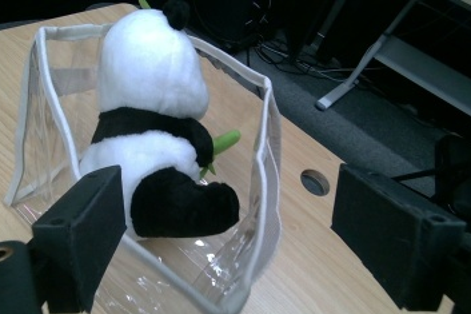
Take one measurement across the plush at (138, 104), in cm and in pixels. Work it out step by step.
Real span ≈ 18.9 cm
Edges: (117, 22), (172, 237)
Span in the image = √((172 − 117)² + (237 − 22)²) = 222 px
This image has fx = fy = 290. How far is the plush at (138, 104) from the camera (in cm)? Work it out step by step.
Distance = focal length × real span ÷ span in the image = 290 × 18.9 ÷ 222 = 24.7 cm
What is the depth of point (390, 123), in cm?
181.4
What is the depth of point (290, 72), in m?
1.889
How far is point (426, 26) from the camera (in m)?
1.595
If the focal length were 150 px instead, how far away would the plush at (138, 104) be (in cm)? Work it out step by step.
Distance = focal length × real span ÷ span in the image = 150 × 18.9 ÷ 222 = 12.8 cm
